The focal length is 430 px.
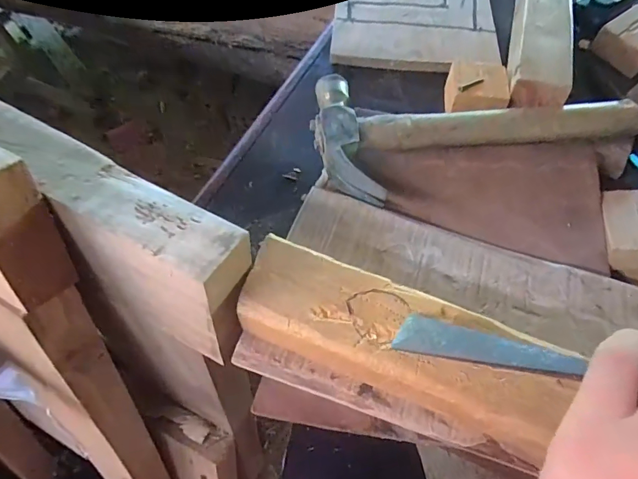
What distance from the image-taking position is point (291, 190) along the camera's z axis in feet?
1.199

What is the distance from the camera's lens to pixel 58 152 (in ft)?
0.821

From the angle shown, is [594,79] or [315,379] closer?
[315,379]

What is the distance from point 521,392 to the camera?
210 mm

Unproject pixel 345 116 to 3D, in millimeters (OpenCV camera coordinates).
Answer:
(22, -96, 333)

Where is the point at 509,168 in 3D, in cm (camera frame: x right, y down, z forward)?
(16.2, -6.0, 35.0)

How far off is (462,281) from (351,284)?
9.0cm

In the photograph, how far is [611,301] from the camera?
10.92 inches

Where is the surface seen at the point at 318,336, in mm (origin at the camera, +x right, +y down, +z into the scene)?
(0, 52, 229)

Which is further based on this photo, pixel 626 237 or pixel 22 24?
pixel 22 24

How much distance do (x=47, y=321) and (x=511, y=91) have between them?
0.396 m

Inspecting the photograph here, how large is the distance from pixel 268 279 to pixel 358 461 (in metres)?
0.293

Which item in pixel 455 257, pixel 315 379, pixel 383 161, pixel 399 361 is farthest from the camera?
pixel 383 161

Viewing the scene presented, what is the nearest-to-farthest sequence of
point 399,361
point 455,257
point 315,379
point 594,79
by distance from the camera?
point 399,361
point 315,379
point 455,257
point 594,79

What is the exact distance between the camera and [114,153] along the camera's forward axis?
1240 mm

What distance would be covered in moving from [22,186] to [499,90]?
0.359 m

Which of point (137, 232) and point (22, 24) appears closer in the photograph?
point (137, 232)

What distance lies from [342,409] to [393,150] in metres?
0.196

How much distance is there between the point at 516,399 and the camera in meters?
0.210

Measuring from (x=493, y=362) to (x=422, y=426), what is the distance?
0.081 metres

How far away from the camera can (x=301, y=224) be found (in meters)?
0.305

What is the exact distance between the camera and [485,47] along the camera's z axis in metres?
0.434

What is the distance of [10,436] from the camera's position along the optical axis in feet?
1.966
